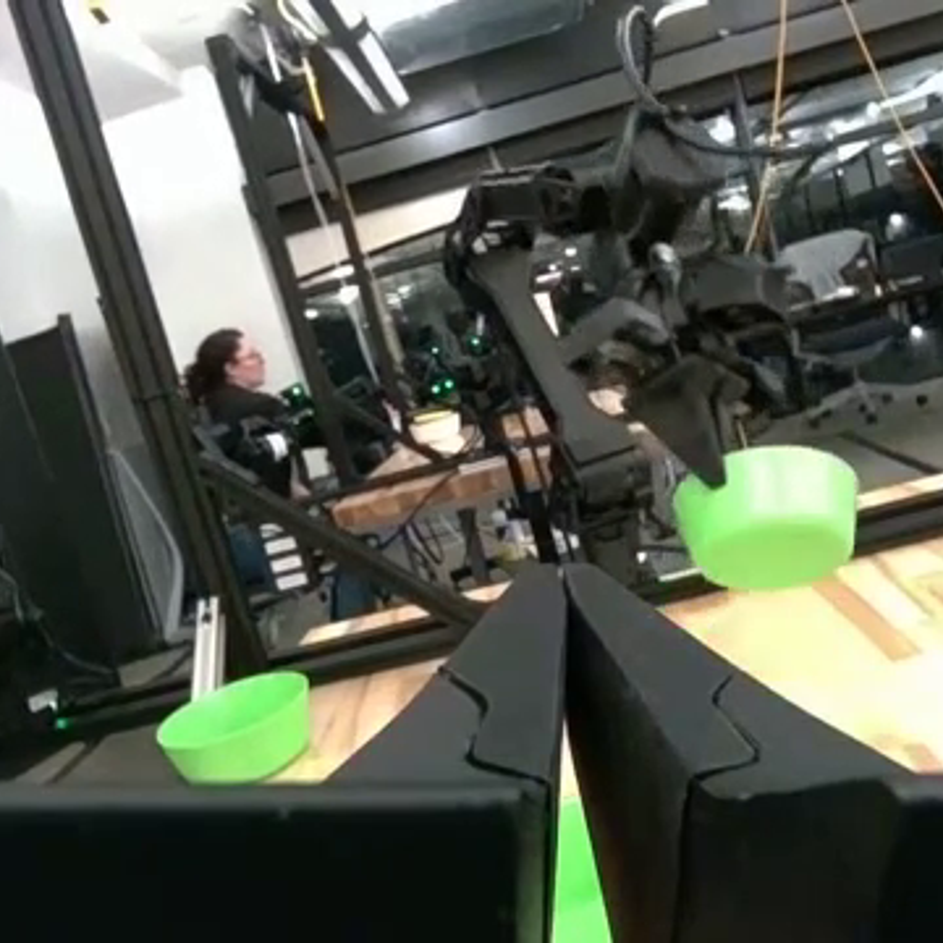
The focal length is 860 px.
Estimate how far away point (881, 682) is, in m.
0.526
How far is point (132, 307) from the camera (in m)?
0.732
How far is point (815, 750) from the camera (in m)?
0.062
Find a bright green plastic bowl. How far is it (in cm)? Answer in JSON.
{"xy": [239, 732], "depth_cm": 60.8}
